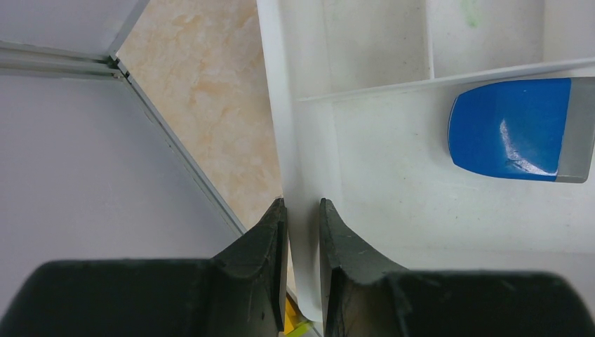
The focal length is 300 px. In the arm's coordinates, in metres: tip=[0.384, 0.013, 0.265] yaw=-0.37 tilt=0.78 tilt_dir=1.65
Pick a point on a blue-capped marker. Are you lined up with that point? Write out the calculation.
Blue-capped marker: pixel (521, 124)
Spot straight below the gripper: (327, 190)
Gap right in the picture ≈ 0.091 m
Gap up in the picture ≈ 0.042 m
Picture right, in the arm's axes = (cos(yaw), sin(yaw)) = (cos(-0.37), sin(-0.37)) = (0.932, -0.362)
Picture up, in the arm's axes = (-sin(yaw), cos(yaw)) = (0.362, 0.932)
Move = gap right · picture right + gap up · picture up = 0.091 · (0.932, -0.362) + 0.042 · (0.362, 0.932) = (0.100, 0.006) m
Target = tip + move = (0.384, 0.013) + (0.100, 0.006) = (0.484, 0.019) m
Length of the move = √(0.100² + 0.006²) = 0.100 m
Lined up (within 0.02 m)? 0.100 ≥ 0.02, so no
